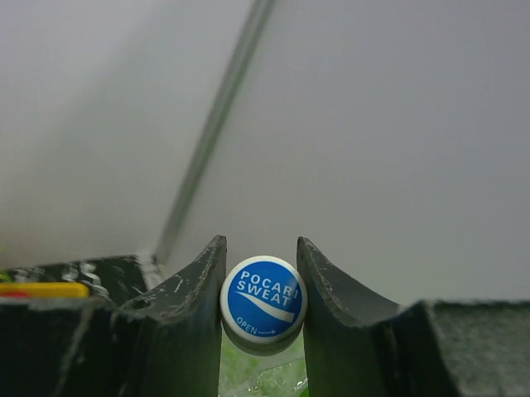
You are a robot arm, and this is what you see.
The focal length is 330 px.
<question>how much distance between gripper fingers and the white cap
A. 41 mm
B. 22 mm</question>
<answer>A</answer>
